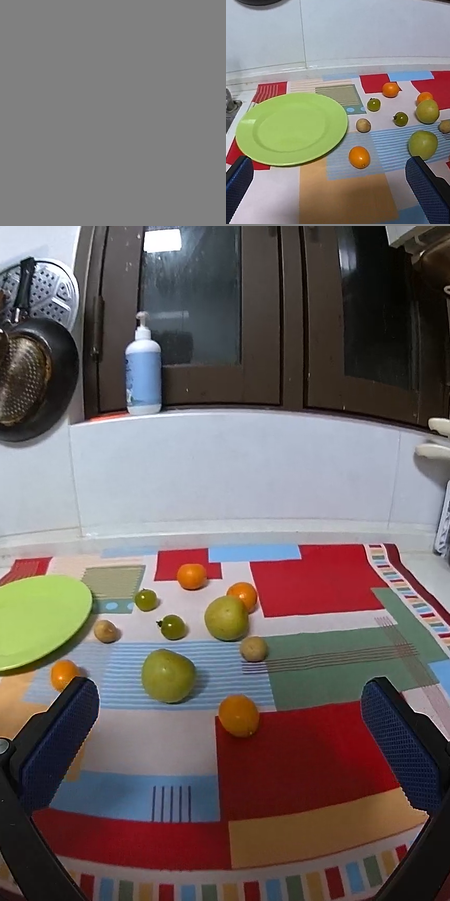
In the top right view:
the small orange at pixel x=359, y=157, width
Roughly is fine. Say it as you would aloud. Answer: thirty-two millimetres
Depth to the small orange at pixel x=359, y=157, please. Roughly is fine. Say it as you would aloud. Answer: two hundred sixty-seven millimetres
